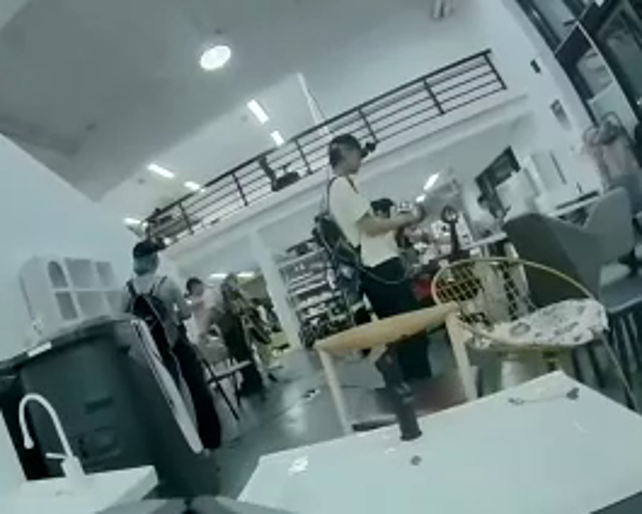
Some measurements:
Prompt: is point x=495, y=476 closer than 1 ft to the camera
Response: No.

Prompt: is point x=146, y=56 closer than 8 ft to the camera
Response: No.

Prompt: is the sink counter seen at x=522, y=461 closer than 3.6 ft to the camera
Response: Yes.

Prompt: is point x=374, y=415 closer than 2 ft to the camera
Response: No.

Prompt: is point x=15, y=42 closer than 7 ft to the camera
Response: No.

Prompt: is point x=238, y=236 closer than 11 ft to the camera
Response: No.

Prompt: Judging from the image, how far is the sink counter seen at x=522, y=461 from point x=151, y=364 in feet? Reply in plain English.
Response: They're about 4.8 ft apart.

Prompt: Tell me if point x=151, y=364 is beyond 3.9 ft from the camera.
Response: Yes.

